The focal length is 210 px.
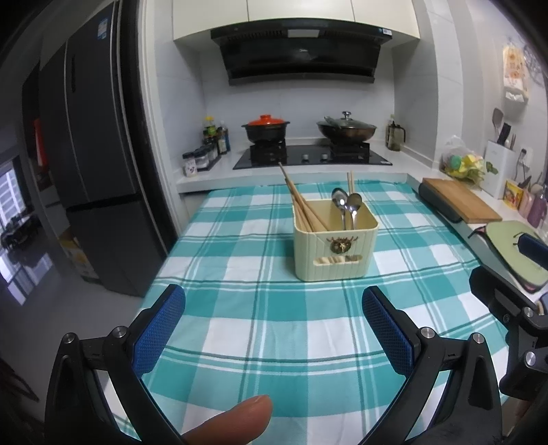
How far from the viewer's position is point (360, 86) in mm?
1033

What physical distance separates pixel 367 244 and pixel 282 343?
0.752ft

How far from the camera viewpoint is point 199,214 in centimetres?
70.1

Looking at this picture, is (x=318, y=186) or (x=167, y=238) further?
(x=167, y=238)

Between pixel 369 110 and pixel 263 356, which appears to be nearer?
pixel 263 356

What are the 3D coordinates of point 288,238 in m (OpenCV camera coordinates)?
(0.043, 0.031, 0.544)

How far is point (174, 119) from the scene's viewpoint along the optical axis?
802 millimetres

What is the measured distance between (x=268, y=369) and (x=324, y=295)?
17.7 centimetres

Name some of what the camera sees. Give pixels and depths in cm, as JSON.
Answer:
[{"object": "cream utensil holder", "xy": [335, 251], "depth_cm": 36.6}, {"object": "teal checked tablecloth", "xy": [274, 308], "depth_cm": 36.9}]

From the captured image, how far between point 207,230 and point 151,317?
0.558m

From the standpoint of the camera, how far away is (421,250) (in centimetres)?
44.4

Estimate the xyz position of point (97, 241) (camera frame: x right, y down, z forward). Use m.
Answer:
(-1.114, 0.091, 1.002)

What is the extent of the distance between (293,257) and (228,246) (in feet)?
0.553

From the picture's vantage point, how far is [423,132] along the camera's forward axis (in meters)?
0.828

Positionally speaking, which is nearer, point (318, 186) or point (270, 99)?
point (318, 186)

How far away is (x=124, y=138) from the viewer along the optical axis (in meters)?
0.674

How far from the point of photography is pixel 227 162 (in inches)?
40.43

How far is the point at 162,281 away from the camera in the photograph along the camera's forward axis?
1.438ft
